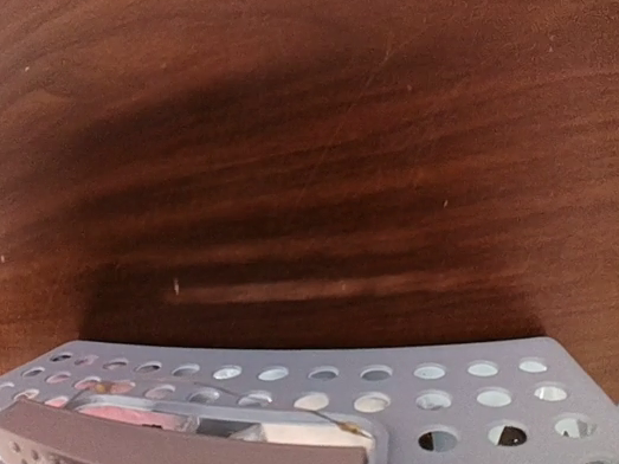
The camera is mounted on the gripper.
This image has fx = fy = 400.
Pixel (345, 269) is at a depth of 12.5 centimeters.
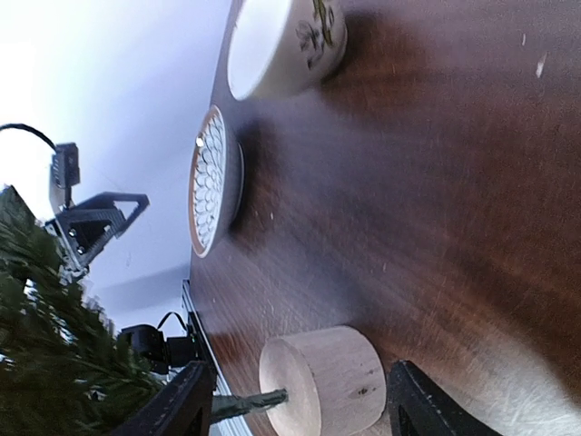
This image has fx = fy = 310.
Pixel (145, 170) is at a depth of 60.1 centimeters.
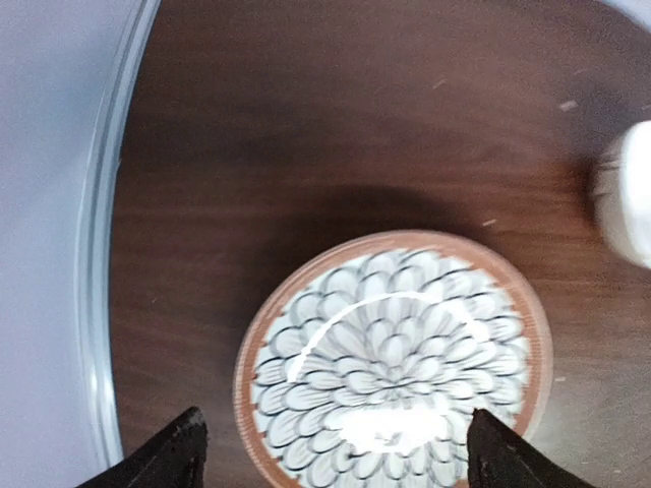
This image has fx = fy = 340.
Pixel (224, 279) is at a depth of 22.1 centimeters.
